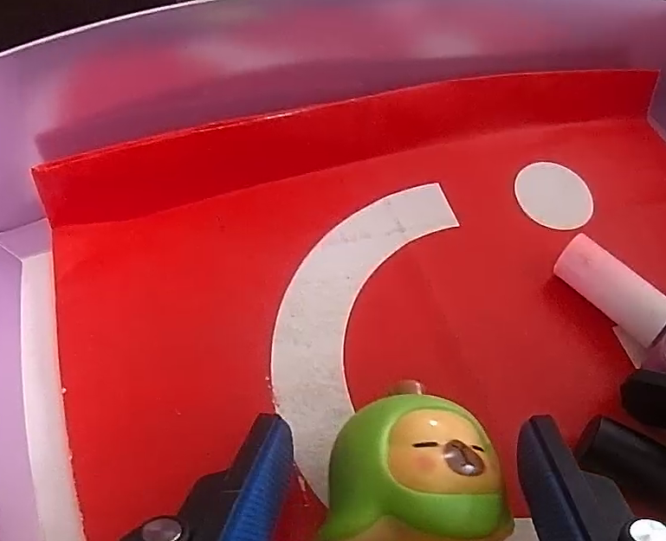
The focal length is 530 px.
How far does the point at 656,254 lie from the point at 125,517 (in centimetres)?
19.4

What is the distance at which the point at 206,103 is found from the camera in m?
0.156

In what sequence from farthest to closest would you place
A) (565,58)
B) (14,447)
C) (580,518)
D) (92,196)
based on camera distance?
(565,58) → (92,196) → (14,447) → (580,518)

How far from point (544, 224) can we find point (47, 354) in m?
0.168

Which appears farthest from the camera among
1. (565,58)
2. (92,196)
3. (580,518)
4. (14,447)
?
(565,58)

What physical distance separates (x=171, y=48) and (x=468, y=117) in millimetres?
107

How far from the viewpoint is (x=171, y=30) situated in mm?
135

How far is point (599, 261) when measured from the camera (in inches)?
5.97

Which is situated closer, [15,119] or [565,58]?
[15,119]

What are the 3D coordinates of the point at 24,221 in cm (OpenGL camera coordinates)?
(-10.8, 1.8, -16.3)

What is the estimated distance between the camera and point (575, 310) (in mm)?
158

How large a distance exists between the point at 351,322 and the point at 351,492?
0.201ft

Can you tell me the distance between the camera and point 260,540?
9.1 cm

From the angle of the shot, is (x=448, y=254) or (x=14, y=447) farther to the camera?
(x=448, y=254)

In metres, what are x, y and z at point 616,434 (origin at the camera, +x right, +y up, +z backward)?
(0.072, -0.042, -0.119)

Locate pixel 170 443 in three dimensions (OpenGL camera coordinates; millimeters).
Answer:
(-43, -44, -130)

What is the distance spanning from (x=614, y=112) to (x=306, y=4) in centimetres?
14.5

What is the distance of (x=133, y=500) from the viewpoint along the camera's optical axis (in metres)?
0.120

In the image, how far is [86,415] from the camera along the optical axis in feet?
0.435

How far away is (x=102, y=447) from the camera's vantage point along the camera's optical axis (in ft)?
0.420

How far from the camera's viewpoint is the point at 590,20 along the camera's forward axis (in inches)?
6.77

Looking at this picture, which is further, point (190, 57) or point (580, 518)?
point (190, 57)

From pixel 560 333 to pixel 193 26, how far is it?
142 mm
